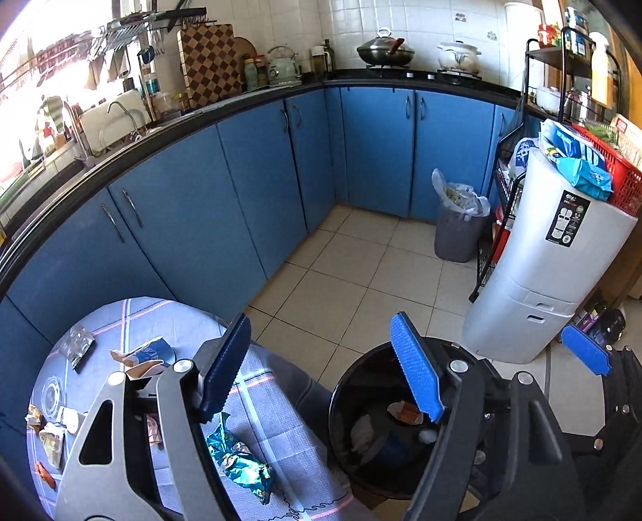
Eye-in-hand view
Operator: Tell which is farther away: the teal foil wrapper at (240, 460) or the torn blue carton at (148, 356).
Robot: the torn blue carton
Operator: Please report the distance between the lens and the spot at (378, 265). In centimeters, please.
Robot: 114.4 cm
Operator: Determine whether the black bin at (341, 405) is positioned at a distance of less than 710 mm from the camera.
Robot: yep
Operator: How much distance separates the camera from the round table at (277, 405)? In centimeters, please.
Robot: 20.0 cm
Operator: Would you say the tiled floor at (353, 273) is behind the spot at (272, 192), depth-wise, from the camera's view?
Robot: yep
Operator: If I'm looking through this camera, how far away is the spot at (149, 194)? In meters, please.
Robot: 0.503 m
